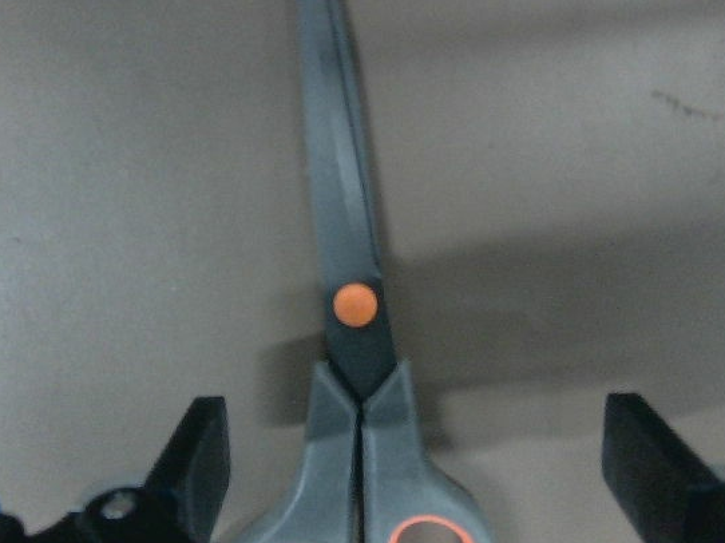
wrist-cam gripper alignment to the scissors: left: 1.2 cm / down: 1.1 cm
